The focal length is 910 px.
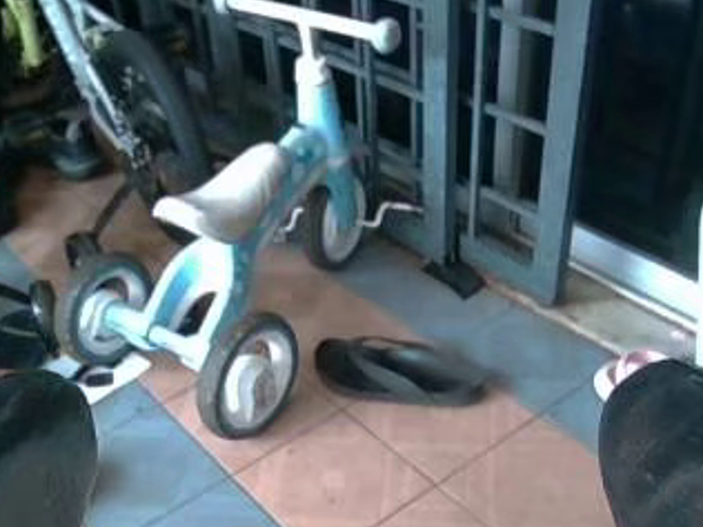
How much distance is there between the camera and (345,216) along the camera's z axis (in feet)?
4.387

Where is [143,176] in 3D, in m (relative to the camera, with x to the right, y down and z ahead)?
(-0.332, -0.137, 1.420)

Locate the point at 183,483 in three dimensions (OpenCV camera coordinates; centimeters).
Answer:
(-21.1, 27.6, 108.4)

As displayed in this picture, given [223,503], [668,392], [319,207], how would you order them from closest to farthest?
[668,392], [223,503], [319,207]

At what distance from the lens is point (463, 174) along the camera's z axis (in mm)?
1293

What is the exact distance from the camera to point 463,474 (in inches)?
41.46

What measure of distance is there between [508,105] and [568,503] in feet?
1.688

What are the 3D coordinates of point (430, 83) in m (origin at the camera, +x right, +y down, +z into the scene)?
(0.104, -0.238, 1.225)

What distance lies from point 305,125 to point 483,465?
0.521m

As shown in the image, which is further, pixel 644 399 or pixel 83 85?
pixel 83 85

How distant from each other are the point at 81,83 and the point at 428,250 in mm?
701

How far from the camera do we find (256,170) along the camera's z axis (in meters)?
1.184

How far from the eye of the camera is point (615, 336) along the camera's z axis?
1218 millimetres

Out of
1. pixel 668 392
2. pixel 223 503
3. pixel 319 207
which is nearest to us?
pixel 668 392

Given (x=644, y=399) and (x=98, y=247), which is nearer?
(x=644, y=399)

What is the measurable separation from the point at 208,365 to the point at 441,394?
301 millimetres

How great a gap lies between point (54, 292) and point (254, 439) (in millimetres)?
419

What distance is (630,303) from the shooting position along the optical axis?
4.161ft

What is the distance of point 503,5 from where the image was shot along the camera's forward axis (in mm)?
1141

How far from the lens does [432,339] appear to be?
1.248 meters

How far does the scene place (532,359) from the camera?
1.199 m

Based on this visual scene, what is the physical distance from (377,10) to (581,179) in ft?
1.209

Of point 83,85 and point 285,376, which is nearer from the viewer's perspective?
point 285,376
